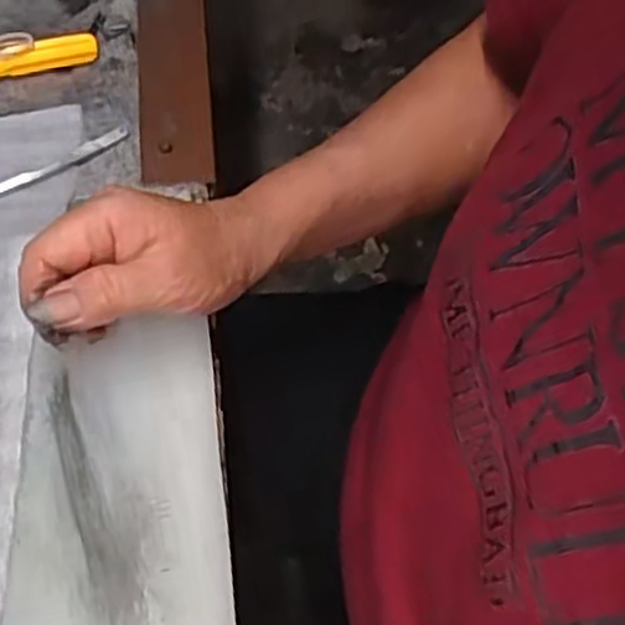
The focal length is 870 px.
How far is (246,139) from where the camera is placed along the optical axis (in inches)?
46.61

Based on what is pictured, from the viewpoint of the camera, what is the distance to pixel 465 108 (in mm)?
398

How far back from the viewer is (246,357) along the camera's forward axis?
0.528 m

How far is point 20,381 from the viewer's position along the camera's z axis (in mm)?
374

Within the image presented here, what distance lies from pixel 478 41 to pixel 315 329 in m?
0.205

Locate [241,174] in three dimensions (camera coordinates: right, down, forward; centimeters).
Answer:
(-9.8, -18.8, 116.8)

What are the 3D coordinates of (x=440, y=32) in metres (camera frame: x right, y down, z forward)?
(0.191, -0.426, 1.334)

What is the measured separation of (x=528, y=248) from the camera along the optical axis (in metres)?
0.288

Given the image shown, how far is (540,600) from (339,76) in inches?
41.61

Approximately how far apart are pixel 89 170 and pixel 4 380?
0.401ft

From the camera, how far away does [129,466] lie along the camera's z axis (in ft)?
1.187

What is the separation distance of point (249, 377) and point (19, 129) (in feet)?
0.652

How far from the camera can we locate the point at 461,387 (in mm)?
313

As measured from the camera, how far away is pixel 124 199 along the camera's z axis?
13.45 inches

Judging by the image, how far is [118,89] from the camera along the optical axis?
1.513 feet

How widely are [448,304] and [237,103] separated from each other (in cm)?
93.0

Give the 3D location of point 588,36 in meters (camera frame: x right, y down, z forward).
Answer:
(0.088, -0.089, 0.288)

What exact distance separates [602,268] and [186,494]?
0.631 ft
